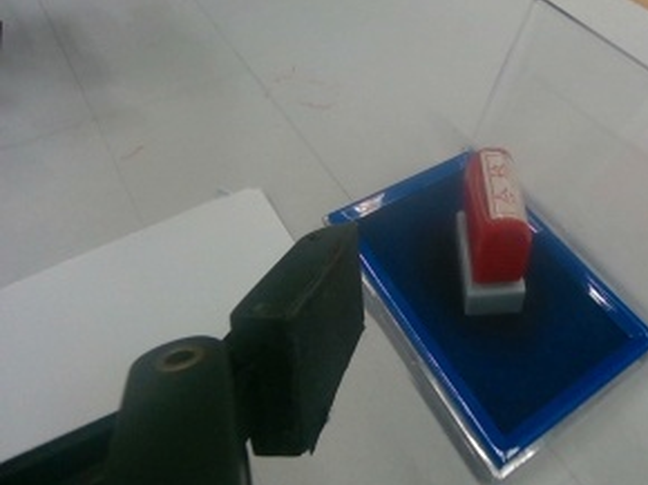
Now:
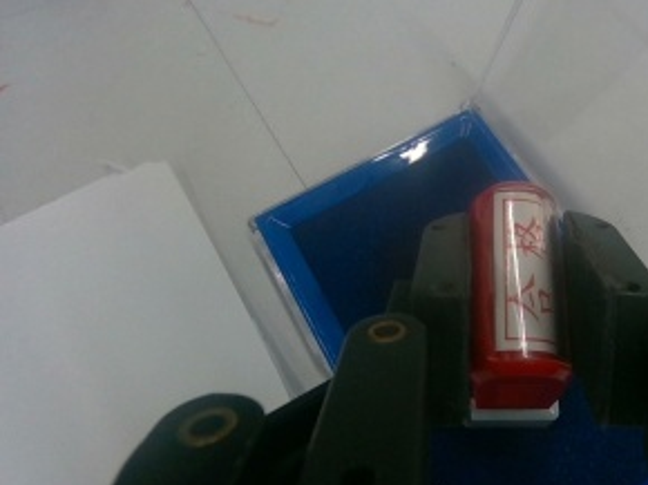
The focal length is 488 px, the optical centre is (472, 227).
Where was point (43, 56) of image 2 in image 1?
[169, 128]
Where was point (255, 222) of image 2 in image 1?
[327, 216]
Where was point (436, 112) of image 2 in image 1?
[442, 157]
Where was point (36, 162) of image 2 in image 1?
[167, 191]
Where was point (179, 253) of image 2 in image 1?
[271, 243]
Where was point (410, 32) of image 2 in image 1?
[421, 111]
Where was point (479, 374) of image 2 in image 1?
[483, 262]
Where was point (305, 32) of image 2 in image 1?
[349, 111]
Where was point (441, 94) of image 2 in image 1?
[445, 148]
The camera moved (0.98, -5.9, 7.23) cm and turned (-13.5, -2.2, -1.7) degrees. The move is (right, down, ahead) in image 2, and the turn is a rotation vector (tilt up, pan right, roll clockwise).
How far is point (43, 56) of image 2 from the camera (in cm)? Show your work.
Match in image 1: (169, 128)
Lens distortion: small
With the camera's turn undone = (169, 128) rotated by (13.5, 2.2, 1.7) degrees = (176, -6)
Shift in x = 176 - 43 = 133 px
Pixels from centre = 176 - 472 = -296 px
Depth = (focal length · move right - pixels from centre · move ahead) / shift = (488 · 0.98 - (-296) · 7.23) / 133 = (478.24 - (-2140.08)) / 133 = 2618.32 / 133 = 19.7 cm
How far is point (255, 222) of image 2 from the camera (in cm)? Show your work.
Match in image 1: (327, 216)
Lens distortion: small
With the camera's turn undone = (327, 216) rotated by (13.5, 2.2, 1.7) degrees = (345, 95)
Shift in y = 95 - 222 = -127 px
Pixels from centre = 95 - 227 = -132 px
Depth = (focal length · move down - pixels from centre · move ahead) / shift = (488 · (-5.9) - (-132) · 7.23) / (-127) = (-2879.2 - (-954.36)) / (-127) = -1924.84 / (-127) = 15.2 cm
